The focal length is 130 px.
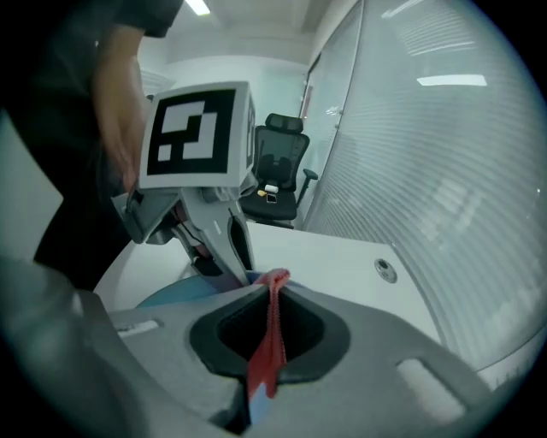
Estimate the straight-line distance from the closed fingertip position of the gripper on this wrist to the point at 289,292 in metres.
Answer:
0.040

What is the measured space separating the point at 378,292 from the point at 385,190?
0.359m

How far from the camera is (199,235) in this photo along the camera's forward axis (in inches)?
3.96

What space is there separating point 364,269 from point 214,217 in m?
0.276

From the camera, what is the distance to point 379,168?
38.4 cm

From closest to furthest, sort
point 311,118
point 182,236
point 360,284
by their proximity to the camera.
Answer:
point 182,236
point 360,284
point 311,118

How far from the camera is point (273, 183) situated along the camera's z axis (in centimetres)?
125.3

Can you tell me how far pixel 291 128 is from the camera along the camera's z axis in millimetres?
1081

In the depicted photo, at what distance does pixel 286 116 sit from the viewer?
104.8 centimetres

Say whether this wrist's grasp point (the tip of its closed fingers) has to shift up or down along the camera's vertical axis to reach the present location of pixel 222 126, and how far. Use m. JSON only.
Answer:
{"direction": "up", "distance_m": 0.112}

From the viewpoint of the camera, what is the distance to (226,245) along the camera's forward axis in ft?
0.381

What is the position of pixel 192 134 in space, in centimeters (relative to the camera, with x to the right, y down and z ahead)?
(-5.3, -5.4, 6.7)

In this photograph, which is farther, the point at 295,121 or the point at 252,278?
the point at 295,121

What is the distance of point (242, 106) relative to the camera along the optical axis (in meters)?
0.068

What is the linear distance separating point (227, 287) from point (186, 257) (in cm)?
9.7

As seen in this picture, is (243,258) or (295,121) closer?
(243,258)

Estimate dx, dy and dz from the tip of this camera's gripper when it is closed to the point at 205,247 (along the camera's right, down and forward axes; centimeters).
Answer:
(-5.5, -2.6, 0.1)

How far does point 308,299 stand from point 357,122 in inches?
31.44

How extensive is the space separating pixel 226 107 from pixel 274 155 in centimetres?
122.3

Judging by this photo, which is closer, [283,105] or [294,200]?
[294,200]

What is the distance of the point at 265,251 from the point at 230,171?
16.3 cm

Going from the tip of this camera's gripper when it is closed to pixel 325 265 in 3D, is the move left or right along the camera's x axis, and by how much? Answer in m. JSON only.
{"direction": "right", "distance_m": 0.098}

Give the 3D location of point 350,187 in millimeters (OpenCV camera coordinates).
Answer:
(378, -148, 567)

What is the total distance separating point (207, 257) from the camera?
0.109 meters

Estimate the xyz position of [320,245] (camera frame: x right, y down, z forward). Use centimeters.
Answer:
(9.6, 5.7, 24.9)

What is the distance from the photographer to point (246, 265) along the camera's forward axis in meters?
0.150

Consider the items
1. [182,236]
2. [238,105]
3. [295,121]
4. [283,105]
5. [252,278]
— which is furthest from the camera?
[283,105]
